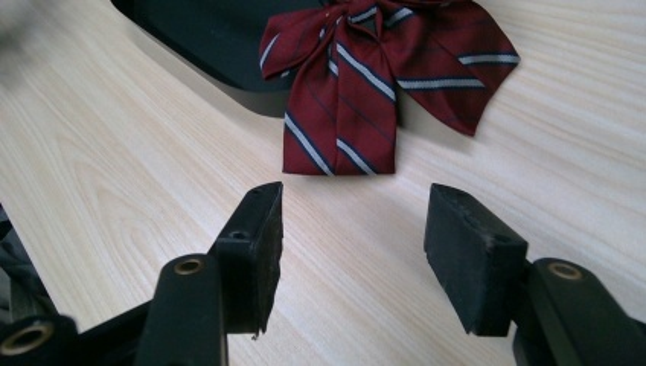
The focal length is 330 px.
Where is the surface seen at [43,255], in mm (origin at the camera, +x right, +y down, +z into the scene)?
(-206, 54, 242)

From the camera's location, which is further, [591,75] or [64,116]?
[64,116]

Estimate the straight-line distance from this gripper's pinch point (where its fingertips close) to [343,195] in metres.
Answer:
0.078

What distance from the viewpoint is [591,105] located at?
0.169m

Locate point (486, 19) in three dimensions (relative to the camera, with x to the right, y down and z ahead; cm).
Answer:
(8.6, -8.6, 17.3)

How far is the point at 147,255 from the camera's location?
0.215 metres

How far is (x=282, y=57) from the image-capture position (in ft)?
0.615

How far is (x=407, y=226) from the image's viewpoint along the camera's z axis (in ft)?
0.571

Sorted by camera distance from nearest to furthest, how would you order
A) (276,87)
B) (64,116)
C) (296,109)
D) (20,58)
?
(296,109)
(276,87)
(64,116)
(20,58)

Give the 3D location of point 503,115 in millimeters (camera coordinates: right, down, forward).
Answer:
(99, -37, 180)

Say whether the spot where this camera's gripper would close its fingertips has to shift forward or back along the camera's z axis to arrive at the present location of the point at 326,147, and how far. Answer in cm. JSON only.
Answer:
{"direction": "forward", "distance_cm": 6.9}

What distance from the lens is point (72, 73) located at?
0.313 metres

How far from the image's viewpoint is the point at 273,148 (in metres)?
0.216

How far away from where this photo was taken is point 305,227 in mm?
190

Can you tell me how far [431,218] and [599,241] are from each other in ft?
0.346

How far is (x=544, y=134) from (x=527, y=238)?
0.056 meters

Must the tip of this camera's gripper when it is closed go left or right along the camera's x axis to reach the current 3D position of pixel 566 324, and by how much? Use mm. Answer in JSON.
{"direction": "right", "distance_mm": 30}

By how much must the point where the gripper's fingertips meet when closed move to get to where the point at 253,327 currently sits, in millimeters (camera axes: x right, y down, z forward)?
(-25, 27, -37)

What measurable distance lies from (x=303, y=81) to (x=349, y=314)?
126mm

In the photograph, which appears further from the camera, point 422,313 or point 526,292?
point 422,313

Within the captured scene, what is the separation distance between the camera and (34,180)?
10.83 inches

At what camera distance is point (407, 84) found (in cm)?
17.0

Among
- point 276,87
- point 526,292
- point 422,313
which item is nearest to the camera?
point 526,292

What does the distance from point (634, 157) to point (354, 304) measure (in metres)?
0.151

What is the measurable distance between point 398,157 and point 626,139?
10.8 centimetres

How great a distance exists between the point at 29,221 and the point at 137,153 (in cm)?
10.6
